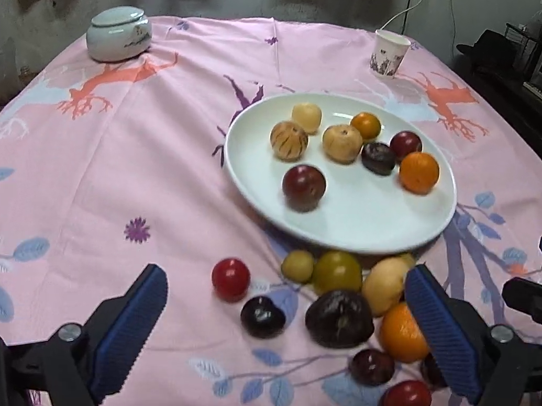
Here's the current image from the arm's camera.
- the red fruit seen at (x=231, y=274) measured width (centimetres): 2.8
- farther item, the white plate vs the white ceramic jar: white ceramic jar
